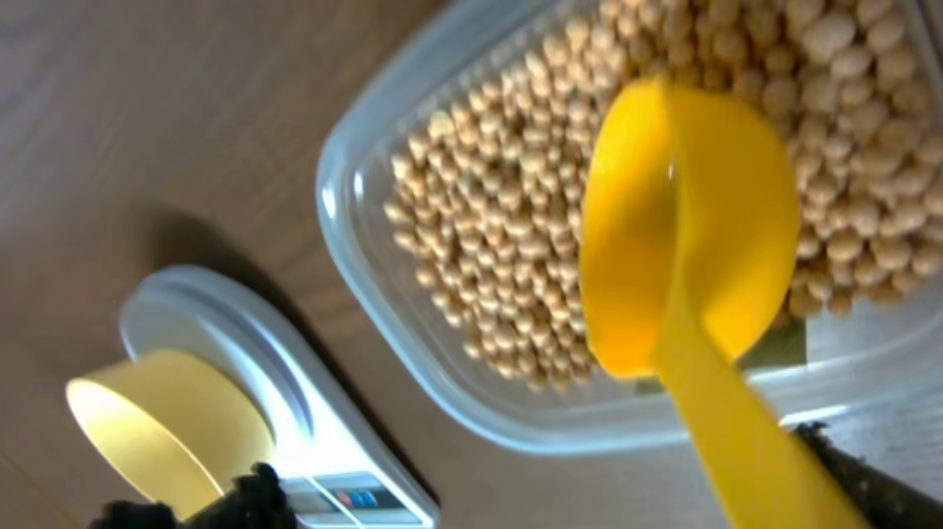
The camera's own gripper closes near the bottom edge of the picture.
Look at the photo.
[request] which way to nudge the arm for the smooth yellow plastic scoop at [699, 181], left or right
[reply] right
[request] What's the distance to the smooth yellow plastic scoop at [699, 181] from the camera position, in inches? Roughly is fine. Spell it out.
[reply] four inches
